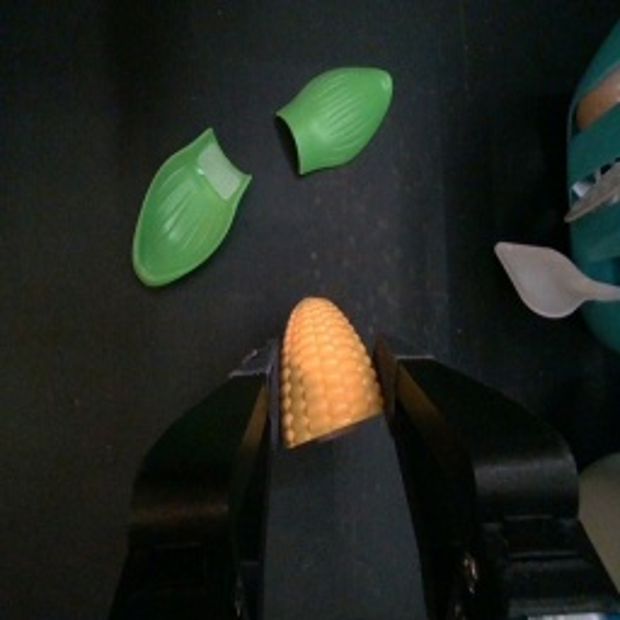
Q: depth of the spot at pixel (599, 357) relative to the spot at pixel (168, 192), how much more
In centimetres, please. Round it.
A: 6
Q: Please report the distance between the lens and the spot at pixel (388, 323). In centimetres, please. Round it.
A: 22
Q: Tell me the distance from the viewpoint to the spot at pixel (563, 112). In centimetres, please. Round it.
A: 26
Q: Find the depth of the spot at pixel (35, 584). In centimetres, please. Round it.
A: 18
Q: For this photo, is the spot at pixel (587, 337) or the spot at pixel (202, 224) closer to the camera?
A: spot at pixel (202, 224)
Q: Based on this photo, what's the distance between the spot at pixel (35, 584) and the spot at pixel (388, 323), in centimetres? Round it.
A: 20
